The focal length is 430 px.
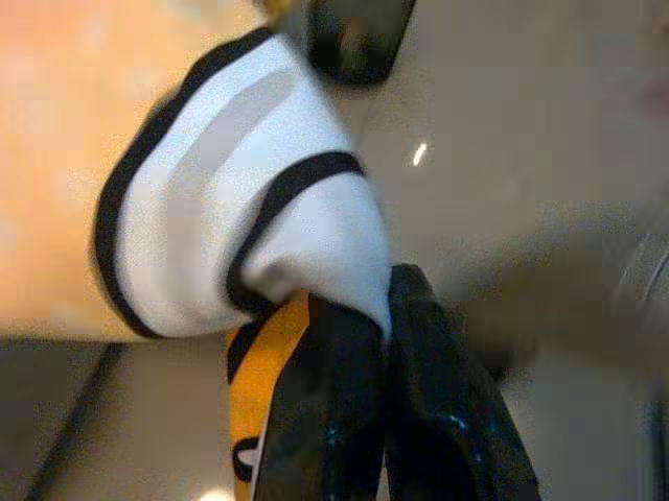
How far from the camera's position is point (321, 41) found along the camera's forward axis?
86.9cm

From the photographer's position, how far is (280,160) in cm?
7.7

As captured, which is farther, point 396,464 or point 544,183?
point 544,183

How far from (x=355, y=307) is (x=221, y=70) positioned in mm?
56

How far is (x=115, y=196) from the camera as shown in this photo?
0.080 metres

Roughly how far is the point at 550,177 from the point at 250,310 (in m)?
0.903

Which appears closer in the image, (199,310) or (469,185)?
(199,310)

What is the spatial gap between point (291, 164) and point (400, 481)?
5.5 centimetres

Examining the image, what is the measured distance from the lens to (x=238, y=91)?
3.35 inches

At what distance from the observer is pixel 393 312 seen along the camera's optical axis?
0.230ft

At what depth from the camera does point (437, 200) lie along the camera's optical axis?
82.5 cm

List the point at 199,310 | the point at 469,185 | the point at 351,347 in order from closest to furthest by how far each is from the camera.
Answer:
the point at 351,347 → the point at 199,310 → the point at 469,185

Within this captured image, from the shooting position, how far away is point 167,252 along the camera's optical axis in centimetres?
8.3

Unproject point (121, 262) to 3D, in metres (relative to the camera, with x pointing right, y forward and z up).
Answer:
(-0.044, 0.086, -0.003)

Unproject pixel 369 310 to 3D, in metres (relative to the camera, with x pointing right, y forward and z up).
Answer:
(0.005, 0.069, -0.010)

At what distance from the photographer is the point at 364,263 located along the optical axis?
0.069 metres

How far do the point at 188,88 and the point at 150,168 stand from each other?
0.059ft
